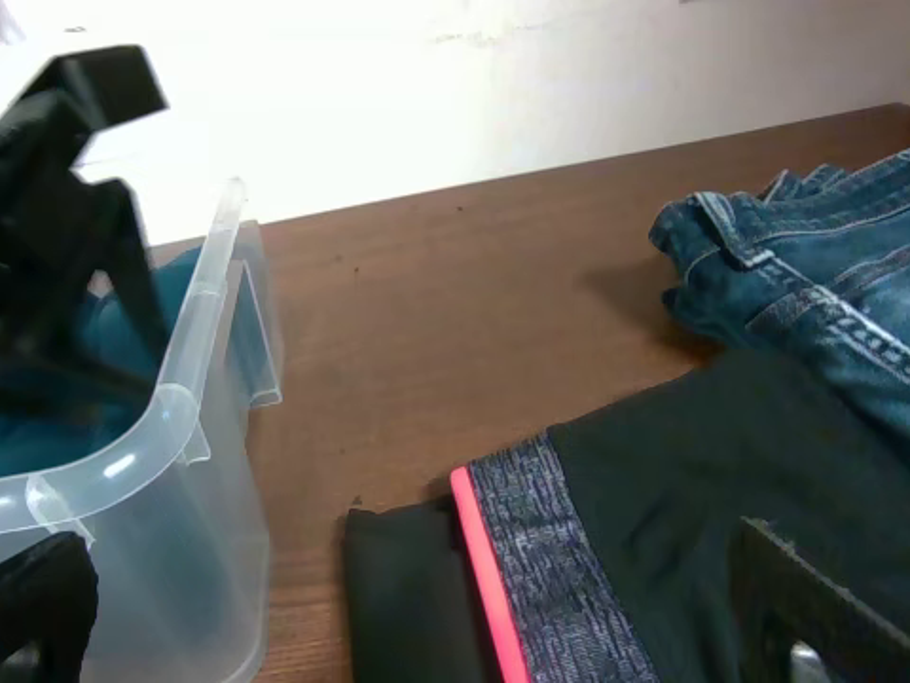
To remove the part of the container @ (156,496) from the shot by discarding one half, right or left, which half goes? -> Left.
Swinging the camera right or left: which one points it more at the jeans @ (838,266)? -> Right.
